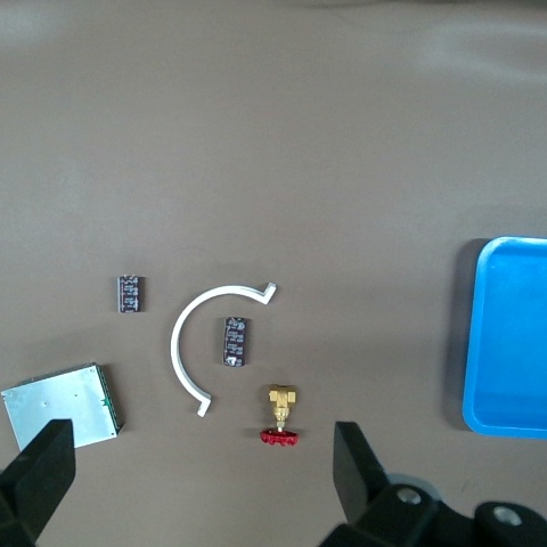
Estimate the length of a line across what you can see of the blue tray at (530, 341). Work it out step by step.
Real size ≈ 26.0 cm
Edges: (526, 436), (537, 238)
Size in pixels = √((537 − 526)² + (436 − 238)²) = 198 px
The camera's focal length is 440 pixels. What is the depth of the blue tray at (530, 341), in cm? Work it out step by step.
Distance from the camera = focal length × real size ÷ size in pixels = 440 × 26.0 ÷ 198 = 57.8 cm
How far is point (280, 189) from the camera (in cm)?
58.9
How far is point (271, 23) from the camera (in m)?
0.574
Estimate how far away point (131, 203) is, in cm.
59.0
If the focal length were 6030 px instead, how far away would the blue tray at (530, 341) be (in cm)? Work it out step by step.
Distance from the camera = focal length × real size ÷ size in pixels = 6030 × 26.0 ÷ 198 = 791.8 cm
